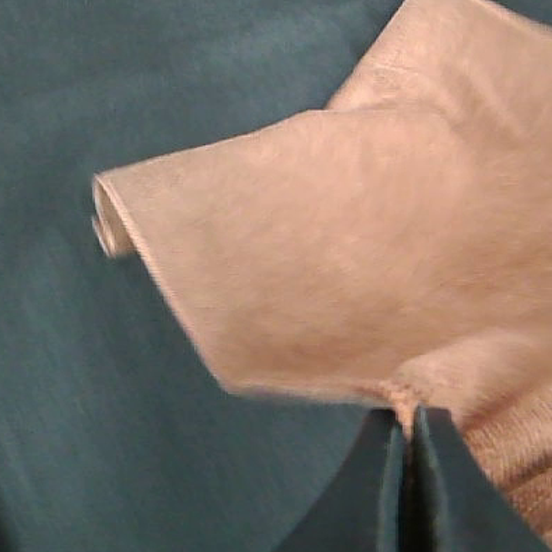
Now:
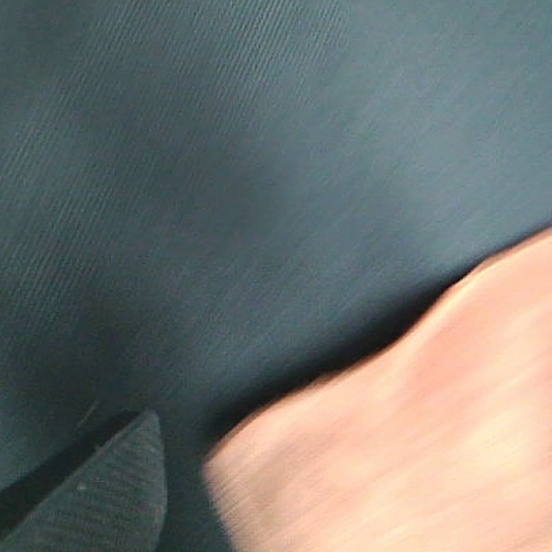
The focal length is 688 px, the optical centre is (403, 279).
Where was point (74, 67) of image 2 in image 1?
[93, 223]
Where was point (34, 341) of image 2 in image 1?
[68, 364]
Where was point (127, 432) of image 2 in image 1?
on the gripper
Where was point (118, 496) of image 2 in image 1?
on the gripper
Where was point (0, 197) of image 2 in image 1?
[53, 291]
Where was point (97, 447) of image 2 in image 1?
on the gripper
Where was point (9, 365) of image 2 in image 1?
[55, 378]
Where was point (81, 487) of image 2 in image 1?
on the gripper
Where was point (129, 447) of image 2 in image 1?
on the gripper
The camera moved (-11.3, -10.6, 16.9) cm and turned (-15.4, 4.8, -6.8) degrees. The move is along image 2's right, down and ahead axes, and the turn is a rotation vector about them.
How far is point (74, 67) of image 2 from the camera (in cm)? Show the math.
Same point in image 1: (93, 223)
Lens distortion: small
Corrected for the turn = (93, 223) rotated by (15.4, -4.8, 6.8) degrees = (17, -25)
Disparity in y = -25 - 67 = -92 px
Pixels from centre = -25 - 279 = -304 px
Depth = (focal length × move down - pixels from centre × move ahead) / disparity = (688 × (-10.6) - (-304) × 16.9) / (-92) = (-7292.8 - (-5137.6)) / (-92) = -2155.2 / (-92) = 23.4 cm
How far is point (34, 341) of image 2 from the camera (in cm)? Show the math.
Same point in image 1: (68, 364)
Lens distortion: small
Corrected for the turn = (68, 364) rotated by (15.4, -4.8, 6.8) degrees = (-8, 131)
Disparity in y = 131 - 341 = -210 px
Pixels from centre = 131 - 279 = -148 px
Depth = (focal length × move down - pixels from centre × move ahead) / disparity = (688 × (-10.6) - (-148) × 16.9) / (-210) = (-7292.8 - (-2501.2)) / (-210) = -4791.6 / (-210) = 22.8 cm
